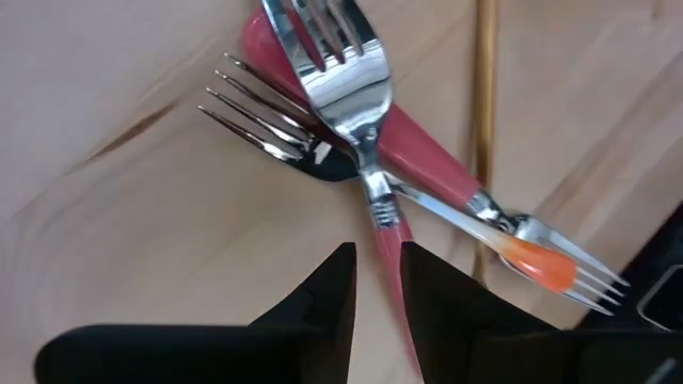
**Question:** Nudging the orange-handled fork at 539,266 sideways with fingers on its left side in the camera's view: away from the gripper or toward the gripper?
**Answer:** away from the gripper

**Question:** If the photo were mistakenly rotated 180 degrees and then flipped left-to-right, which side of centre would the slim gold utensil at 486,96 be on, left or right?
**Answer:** right

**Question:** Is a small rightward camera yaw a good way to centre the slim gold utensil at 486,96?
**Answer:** yes

